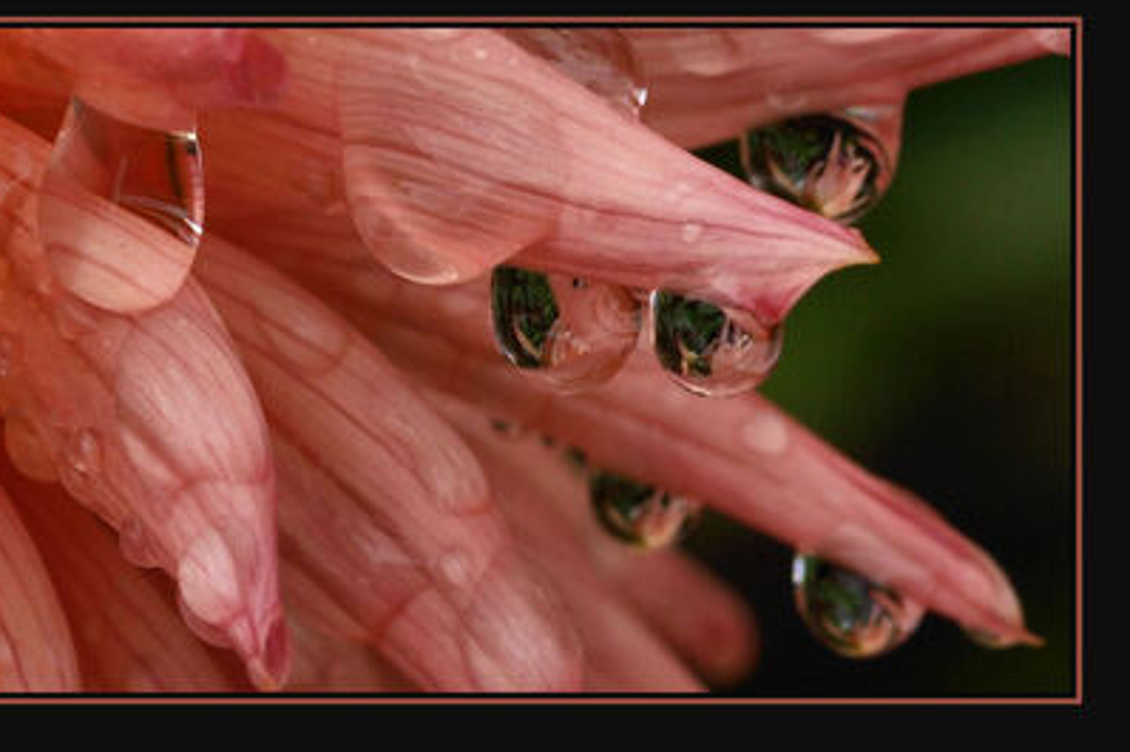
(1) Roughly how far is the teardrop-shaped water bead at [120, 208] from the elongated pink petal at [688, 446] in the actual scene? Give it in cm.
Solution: The teardrop-shaped water bead at [120, 208] and the elongated pink petal at [688, 446] sit about 2.0 cm from each other.
